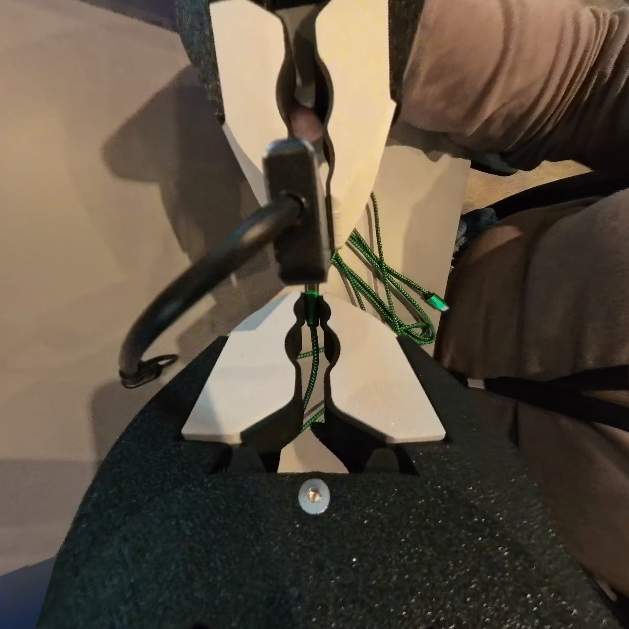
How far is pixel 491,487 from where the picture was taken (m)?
0.054
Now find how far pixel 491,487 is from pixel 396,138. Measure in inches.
11.1
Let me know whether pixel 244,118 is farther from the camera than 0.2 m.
No.
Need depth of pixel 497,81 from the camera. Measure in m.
0.202
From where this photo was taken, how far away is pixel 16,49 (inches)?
6.8
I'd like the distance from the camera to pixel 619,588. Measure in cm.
17.0
